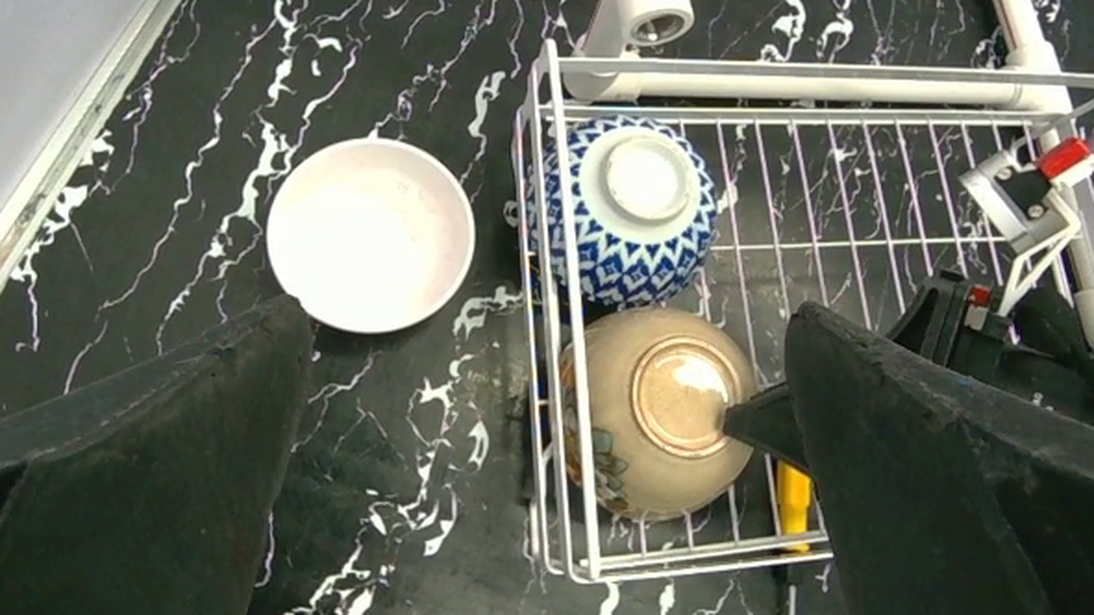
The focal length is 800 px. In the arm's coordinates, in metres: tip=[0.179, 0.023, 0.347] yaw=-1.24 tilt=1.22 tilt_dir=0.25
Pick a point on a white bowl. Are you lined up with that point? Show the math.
White bowl: at (369, 232)
Where the gripper would land if lowered straight down: (424, 440)
Error right in the picture ≈ -0.041 m
Error up in the picture ≈ 0.118 m
Picture right, in the arm's axes = (cos(yaw), sin(yaw)) = (cos(-1.24), sin(-1.24)) = (0.325, -0.946)
Picture up, in the arm's axes = (-sin(yaw), cos(yaw)) = (0.946, 0.325)
Move = error right * picture right + error up * picture up = -0.041 * (0.325, -0.946) + 0.118 * (0.946, 0.325) = (0.098, 0.077) m
Goal = tip + move = (0.179, 0.023) + (0.098, 0.077) = (0.277, 0.100) m
Length of the move = sqrt(0.098^2 + 0.077^2) = 0.125 m
Lined up (within 0.02 m)? 0.125 >= 0.02, so no
